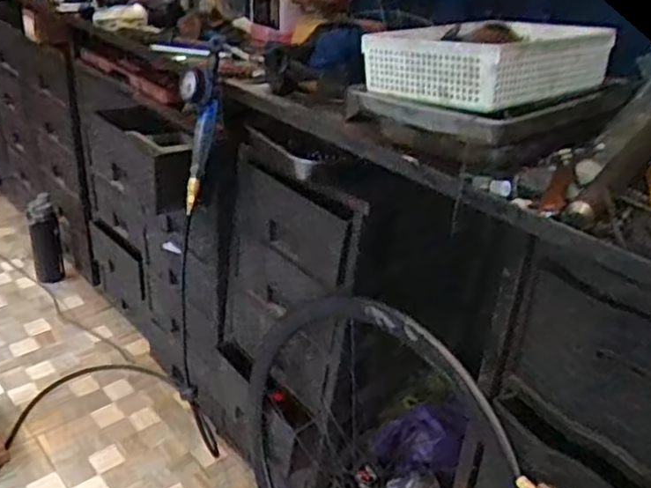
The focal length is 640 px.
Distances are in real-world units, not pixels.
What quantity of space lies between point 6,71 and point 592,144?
1958 mm

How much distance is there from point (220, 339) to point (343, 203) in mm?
544

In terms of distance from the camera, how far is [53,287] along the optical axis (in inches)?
82.42

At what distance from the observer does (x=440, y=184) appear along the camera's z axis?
2.831 feet

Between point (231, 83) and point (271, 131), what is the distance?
13.2 centimetres

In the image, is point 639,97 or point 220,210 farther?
point 220,210

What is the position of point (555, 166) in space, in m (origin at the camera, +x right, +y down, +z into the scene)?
(0.327, -0.110, 0.915)

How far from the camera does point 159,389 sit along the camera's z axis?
168.1 cm

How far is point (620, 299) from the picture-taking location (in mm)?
715

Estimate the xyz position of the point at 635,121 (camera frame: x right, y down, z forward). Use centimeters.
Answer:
(46.4, -18.4, 96.2)

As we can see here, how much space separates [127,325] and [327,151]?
1.078 metres

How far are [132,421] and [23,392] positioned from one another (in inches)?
12.89

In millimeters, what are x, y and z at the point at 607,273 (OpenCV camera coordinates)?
(312, 33, 712)

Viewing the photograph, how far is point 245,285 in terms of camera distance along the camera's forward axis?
1.332 m

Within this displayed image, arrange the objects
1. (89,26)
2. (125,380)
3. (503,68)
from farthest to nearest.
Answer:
(125,380) → (89,26) → (503,68)

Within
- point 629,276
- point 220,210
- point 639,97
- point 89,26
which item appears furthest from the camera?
point 89,26

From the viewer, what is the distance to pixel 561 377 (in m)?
0.820

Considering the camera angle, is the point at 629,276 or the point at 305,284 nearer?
the point at 629,276

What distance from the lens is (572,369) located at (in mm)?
801

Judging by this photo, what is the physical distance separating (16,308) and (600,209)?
70.03 inches

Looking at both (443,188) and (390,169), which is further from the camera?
(390,169)

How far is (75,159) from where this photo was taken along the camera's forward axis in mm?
1925

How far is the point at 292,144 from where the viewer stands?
45.61 inches
